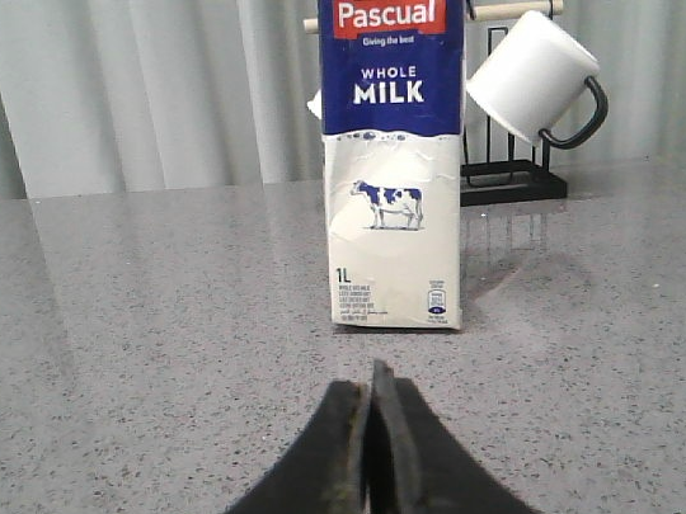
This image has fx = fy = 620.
In the direction the gripper is pointing, how far off is the milk carton @ (393, 166) in inches? Digits only. 8.9
by how far is the milk carton @ (393, 166) above or below the gripper axis in the wrist cam image
Use inches. Digits only. Use signs: + is up. 0.5
State the lateral offset of the milk carton @ (393, 166) with respect to the gripper tips. Use inches. Digits only. Use signs: + is right. 0.7
